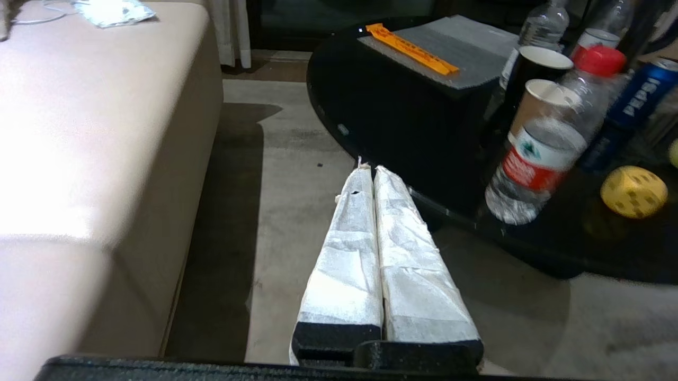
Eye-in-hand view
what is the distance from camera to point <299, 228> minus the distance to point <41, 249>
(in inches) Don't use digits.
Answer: twenty-three inches
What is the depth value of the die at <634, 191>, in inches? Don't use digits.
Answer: seventeen inches
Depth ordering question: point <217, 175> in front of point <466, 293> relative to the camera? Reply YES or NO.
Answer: NO
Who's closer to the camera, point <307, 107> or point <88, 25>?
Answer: point <88, 25>
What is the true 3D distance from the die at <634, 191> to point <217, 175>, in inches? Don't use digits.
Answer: thirty-nine inches
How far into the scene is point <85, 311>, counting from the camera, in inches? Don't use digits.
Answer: thirteen inches
